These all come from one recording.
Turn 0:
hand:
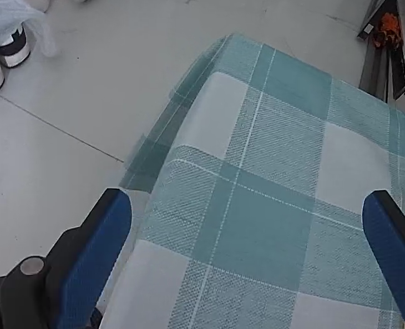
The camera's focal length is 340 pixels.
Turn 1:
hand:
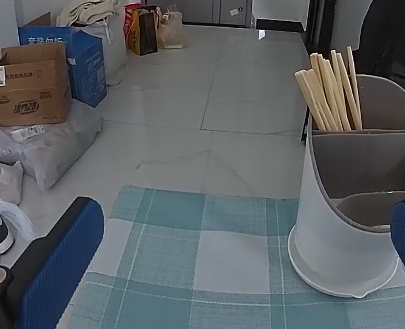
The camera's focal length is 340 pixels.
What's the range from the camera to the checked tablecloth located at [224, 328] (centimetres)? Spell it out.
Twenty-seven centimetres.

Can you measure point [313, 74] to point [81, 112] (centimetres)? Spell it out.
One hundred five centimetres.

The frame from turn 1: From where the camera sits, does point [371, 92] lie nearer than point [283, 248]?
Yes.

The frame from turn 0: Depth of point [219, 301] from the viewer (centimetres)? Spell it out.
Nineteen centimetres.

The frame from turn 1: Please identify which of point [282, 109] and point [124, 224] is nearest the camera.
Point [124, 224].

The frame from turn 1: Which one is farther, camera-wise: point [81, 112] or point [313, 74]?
Point [81, 112].

